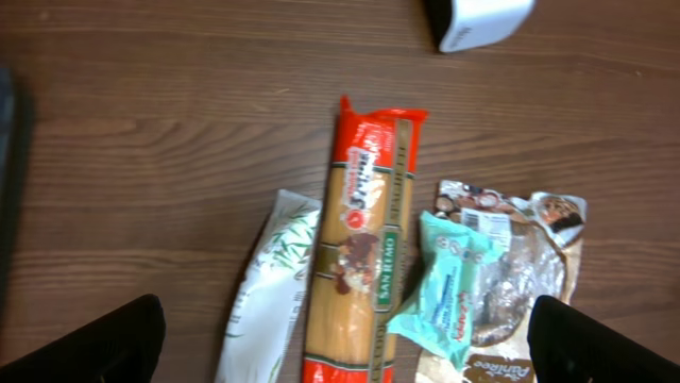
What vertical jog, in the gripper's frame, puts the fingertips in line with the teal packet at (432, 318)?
down by 165 millimetres
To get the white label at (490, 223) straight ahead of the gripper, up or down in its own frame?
down
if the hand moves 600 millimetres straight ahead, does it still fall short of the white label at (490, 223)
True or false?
false
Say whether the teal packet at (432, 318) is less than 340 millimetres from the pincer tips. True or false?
true
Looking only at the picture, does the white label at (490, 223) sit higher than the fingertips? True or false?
true
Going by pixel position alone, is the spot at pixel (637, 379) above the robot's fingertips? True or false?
false
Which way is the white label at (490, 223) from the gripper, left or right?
right
